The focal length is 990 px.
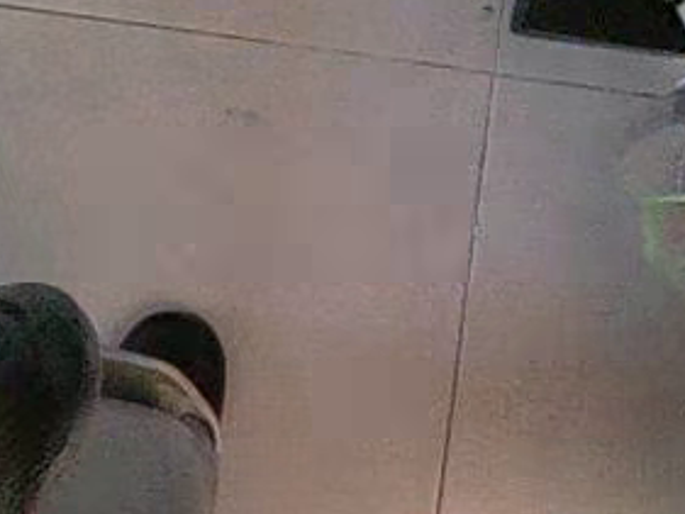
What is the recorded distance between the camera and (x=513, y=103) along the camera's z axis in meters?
0.613

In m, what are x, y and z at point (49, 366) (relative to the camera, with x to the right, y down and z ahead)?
(-0.028, 0.010, 0.092)

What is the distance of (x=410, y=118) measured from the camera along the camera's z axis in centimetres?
61.1

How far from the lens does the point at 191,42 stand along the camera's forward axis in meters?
0.600

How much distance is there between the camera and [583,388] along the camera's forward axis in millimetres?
628

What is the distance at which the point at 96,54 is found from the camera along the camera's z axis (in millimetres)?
596

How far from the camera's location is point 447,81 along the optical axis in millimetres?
610

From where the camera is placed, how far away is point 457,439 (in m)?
0.628

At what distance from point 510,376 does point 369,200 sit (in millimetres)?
143

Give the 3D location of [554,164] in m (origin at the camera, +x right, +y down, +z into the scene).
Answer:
(0.131, -0.059, 0.618)

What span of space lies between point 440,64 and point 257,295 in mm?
183

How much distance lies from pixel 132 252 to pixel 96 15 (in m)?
0.148

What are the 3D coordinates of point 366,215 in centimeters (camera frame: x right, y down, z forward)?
(1.4, -2.6, 61.3)

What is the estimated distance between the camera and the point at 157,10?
600mm

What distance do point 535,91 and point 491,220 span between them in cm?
8.5

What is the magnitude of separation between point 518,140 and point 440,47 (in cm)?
7.6

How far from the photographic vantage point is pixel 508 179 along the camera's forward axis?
618 mm

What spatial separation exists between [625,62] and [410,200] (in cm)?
15.9
